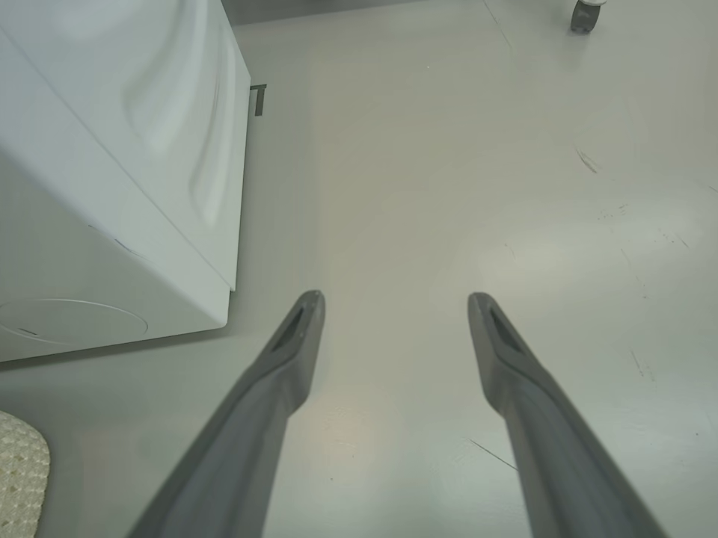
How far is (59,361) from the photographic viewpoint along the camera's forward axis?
15.92 inches

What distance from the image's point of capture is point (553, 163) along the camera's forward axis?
487 mm

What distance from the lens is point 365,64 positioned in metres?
0.65

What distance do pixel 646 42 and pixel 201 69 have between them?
0.76 metres

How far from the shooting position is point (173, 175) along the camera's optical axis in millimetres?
319

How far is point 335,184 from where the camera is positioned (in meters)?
0.51

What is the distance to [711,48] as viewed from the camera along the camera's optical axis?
59.2 centimetres

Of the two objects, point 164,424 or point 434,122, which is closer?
point 164,424

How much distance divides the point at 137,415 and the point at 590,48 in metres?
0.87

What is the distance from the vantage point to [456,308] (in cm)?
39.1

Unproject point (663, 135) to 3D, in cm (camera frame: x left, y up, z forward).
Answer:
(-44.4, 19.5, 49.4)

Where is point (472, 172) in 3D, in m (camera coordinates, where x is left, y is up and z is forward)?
(-0.156, 0.133, 0.493)

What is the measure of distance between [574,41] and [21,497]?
3.209 feet

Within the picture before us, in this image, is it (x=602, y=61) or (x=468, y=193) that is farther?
(x=602, y=61)

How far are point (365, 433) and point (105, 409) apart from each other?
0.867 feet

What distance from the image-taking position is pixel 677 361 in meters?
0.34

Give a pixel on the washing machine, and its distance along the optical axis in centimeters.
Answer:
(90, 187), 22.3 centimeters

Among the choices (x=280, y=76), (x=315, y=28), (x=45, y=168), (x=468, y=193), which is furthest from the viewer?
(x=315, y=28)
